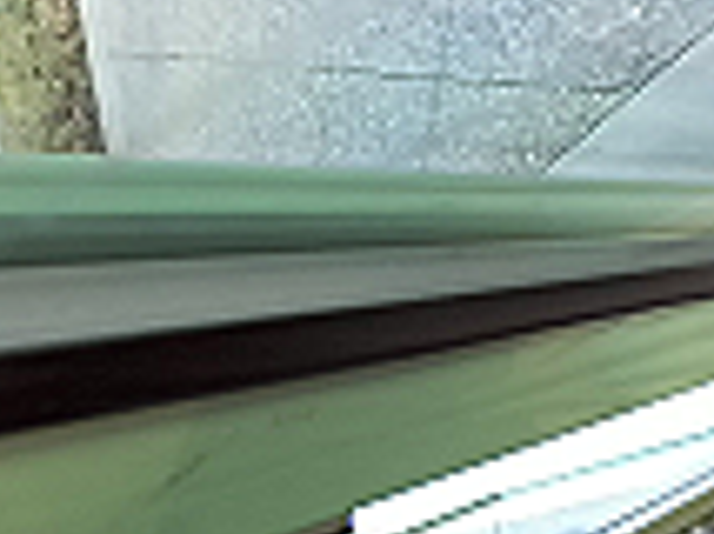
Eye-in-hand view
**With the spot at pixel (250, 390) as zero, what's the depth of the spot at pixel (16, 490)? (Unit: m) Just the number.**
-0.023

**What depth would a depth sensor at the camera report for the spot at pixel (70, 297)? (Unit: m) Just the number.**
0.158

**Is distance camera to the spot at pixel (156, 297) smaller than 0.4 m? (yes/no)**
Yes

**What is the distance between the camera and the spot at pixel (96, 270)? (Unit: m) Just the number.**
0.166

